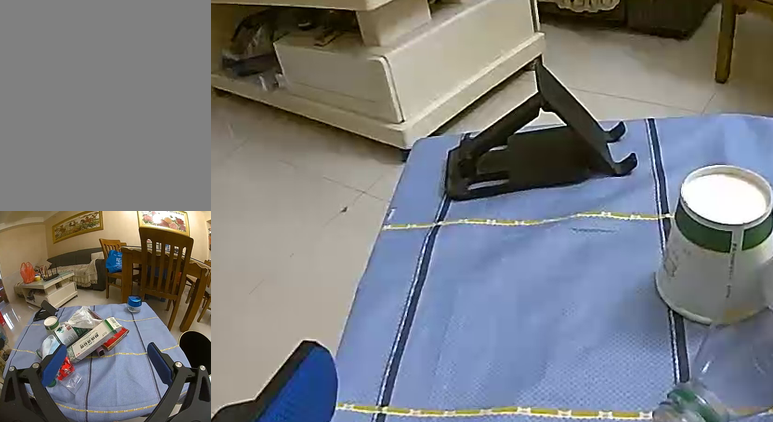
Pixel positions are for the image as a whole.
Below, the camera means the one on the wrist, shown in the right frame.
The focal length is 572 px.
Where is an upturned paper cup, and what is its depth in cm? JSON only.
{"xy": [717, 243], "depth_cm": 29.0}
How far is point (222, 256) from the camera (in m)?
1.131
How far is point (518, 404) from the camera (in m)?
0.285
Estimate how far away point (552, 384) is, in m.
0.295
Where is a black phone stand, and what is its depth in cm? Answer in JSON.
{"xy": [534, 148], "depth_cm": 47.2}
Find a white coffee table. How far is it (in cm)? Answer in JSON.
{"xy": [376, 27], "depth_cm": 120.9}
